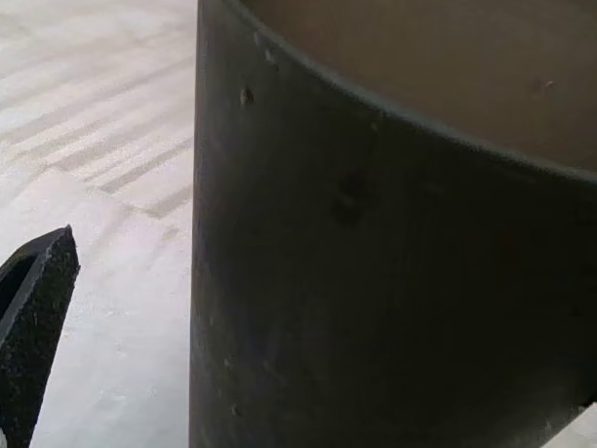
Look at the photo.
point 95,198 depth estimate	22.3 centimetres
nearer the camera, point 158,291 or point 333,224	Point 333,224
real distance the cup located at 413,307 to point 479,243	1.2 centimetres
point 479,243 vs point 125,26 nearer	Point 479,243
